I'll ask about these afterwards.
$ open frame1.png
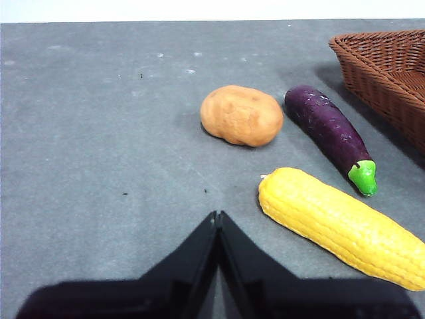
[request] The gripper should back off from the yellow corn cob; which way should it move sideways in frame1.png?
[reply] left
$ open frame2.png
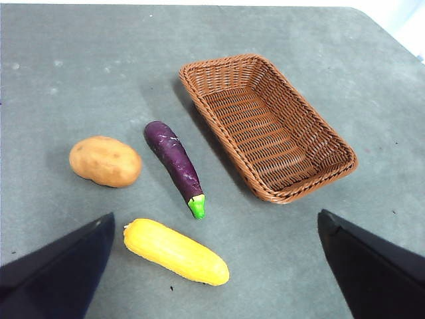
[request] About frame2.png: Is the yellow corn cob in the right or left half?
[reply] left
